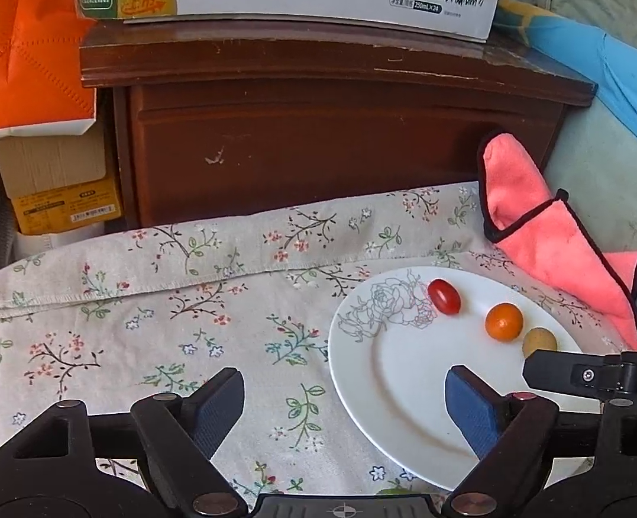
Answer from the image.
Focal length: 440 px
the spot at x=581, y=3 vs the orange box @ x=8, y=36, which is further away
=> spot at x=581, y=3
Tell me how far into the scene the dark wooden cabinet @ x=333, y=138 sits, measured from the camera. Use inches.
=> 13.7
How far is the spot at x=421, y=168 from me, looking through this camera in inches?
=> 15.8
From the camera, how far is the red cherry tomato @ x=444, y=296 in inches?
=> 12.8
How far away does the pink cloth @ x=553, y=239 sit from the point where this was shot in inches?
=> 15.8
Where along the depth axis is the white plate @ x=393, y=392, counting from the camera in inches?
=> 10.5
Distance of the dark wooden cabinet @ x=333, y=138 relative to the white plate @ x=393, y=392 in inches?
=> 8.0
Tell me the distance between the camera and the spot at x=76, y=331. Use inches.
=> 10.7
